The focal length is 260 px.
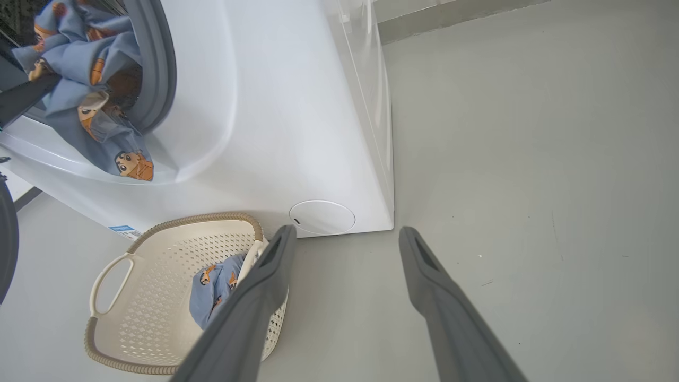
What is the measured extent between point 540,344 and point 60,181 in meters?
0.728

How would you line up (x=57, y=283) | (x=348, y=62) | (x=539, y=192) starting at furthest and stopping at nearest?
(x=57, y=283)
(x=539, y=192)
(x=348, y=62)

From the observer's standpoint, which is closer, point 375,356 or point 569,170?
point 375,356

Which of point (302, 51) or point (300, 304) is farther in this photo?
point (300, 304)

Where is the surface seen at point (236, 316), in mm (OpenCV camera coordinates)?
(-25, 31, 61)

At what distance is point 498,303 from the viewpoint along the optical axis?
0.334 metres

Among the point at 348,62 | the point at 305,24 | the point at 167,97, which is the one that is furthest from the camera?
the point at 167,97

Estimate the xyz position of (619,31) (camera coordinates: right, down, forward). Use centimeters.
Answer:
(63.5, -35.3, 54.7)

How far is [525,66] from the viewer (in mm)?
579

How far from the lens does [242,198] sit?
38.7 centimetres

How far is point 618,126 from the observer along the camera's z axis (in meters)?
0.423

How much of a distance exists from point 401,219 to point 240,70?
13.35 inches

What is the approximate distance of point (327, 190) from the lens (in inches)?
13.94

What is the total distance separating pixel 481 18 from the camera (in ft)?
2.452

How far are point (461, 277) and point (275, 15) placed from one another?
384 mm

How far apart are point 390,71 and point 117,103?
0.651 m

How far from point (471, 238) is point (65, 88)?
0.533m

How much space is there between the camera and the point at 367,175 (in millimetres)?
326

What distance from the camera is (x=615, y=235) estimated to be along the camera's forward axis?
13.18 inches

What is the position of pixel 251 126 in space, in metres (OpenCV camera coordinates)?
(-0.096, -0.065, 0.277)

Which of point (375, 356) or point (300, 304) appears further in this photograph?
point (300, 304)

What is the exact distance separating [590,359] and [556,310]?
5.8 cm

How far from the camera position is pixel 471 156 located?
48.7cm
